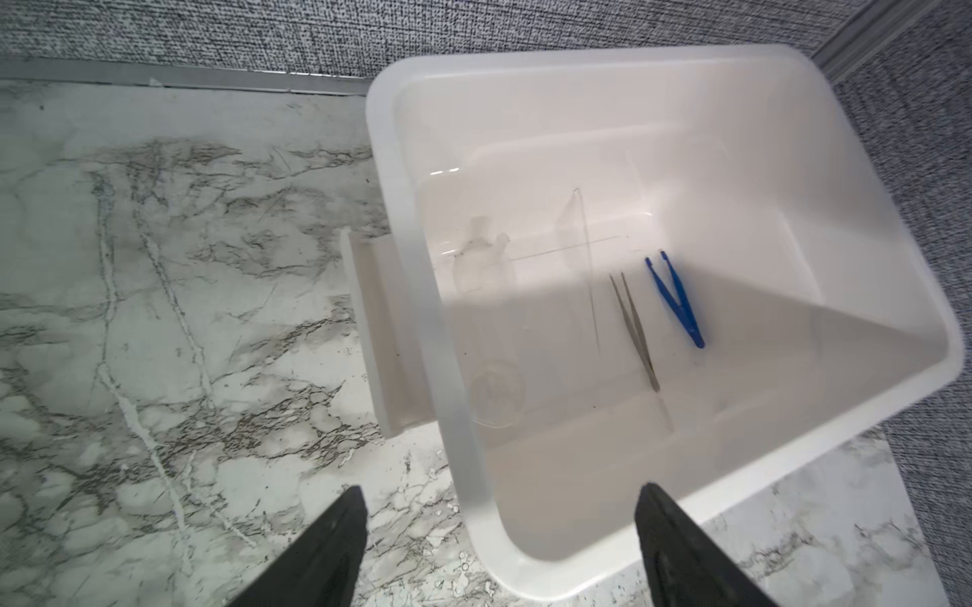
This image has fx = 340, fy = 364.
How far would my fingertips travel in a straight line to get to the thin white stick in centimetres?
roughly 29.4 cm
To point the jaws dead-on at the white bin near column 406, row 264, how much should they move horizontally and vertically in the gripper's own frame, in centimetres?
3.8 cm to the left, 4.0 cm up
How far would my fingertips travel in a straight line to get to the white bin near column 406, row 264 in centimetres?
roughly 9.4 cm
